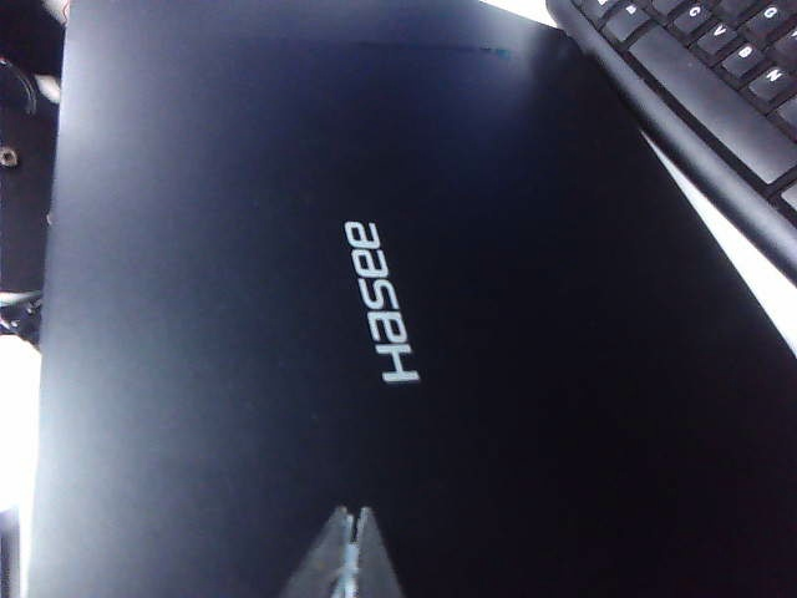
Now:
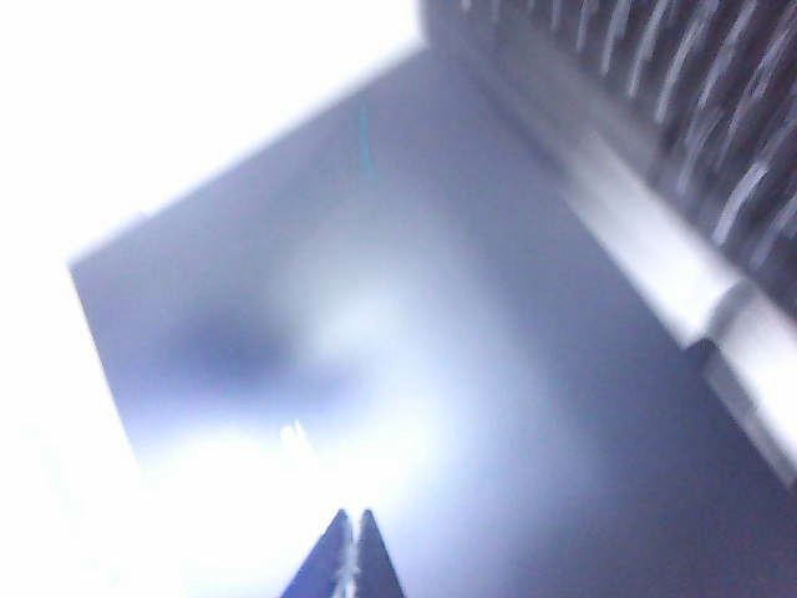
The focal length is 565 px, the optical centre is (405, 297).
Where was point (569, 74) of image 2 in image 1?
[705, 67]
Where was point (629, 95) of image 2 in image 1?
[770, 89]
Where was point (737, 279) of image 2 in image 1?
out of view
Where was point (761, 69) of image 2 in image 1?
out of view
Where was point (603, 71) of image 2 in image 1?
[743, 63]
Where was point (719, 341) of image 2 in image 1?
out of view
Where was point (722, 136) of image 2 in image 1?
out of view
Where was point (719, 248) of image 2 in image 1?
out of view
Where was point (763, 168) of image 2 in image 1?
out of view
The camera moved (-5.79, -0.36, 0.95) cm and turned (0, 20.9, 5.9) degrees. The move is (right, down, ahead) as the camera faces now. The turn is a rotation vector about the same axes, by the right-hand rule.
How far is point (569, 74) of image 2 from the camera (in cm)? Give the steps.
Match in image 1: (705, 67)
Lens distortion: small
With the camera's turn undone = (705, 67) rotated by (0, -20.9, -5.9) degrees = (454, 74)
Shift in x = 454 − 569 = -115 px
Pixels from centre = 454 − 405 = 49 px
Depth = (focal length × move right − pixels from centre × move ahead) ÷ shift = (565 × (-5.79) − 49 × 0.95) ÷ (-115) = (-3271.35 − 46.55) ÷ (-115) = -3317.9 ÷ (-115) = 28.9 cm
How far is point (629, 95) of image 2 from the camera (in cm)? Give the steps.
Match in image 1: (770, 89)
Lens distortion: small
With the camera's turn undone = (770, 89) rotated by (0, -20.9, -5.9) degrees = (506, 96)
Shift in x = 506 − 629 = -123 px
Pixels from centre = 506 − 405 = 101 px
Depth = (focal length × move right − pixels from centre × move ahead) ÷ shift = (565 × (-5.79) − 101 × 0.95) ÷ (-123) = (-3271.35 − 95.95) ÷ (-123) = -3367.3 ÷ (-123) = 27.4 cm
